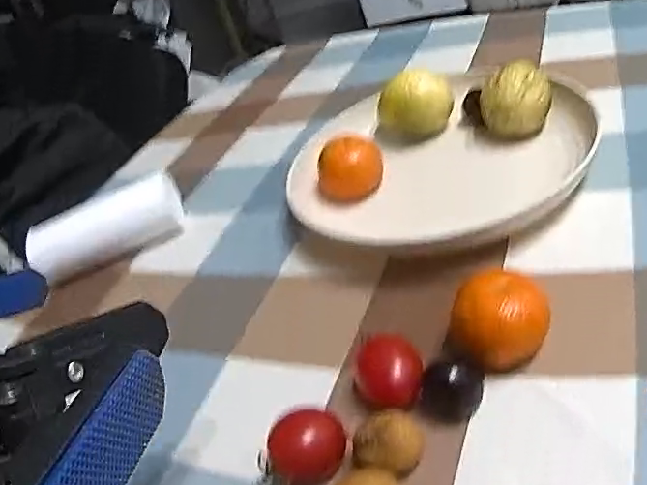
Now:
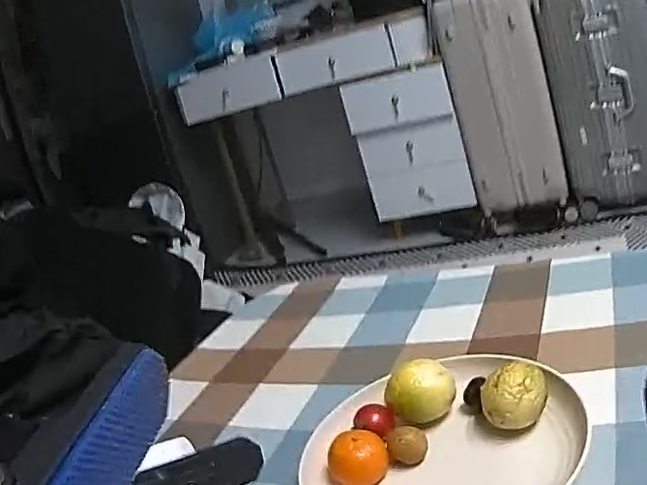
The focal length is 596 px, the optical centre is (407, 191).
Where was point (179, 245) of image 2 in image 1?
[164, 39]
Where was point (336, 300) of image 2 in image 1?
[325, 55]
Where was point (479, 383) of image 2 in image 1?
[477, 93]
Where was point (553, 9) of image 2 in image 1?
out of view
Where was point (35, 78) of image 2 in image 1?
out of view
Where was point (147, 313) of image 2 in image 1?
[133, 101]
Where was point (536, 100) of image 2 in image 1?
out of view
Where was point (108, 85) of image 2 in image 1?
out of view
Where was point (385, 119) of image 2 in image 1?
out of view
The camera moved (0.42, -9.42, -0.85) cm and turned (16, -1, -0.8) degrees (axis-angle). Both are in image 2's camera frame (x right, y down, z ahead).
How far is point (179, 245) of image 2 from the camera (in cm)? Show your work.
Same point in image 1: (164, 39)
Lens distortion: too large to triangulate
Estimated depth ≈ 105.3 cm
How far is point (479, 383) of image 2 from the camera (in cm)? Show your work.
Same point in image 1: (477, 93)
Lens distortion: too large to triangulate
Estimated depth ≈ 42.2 cm
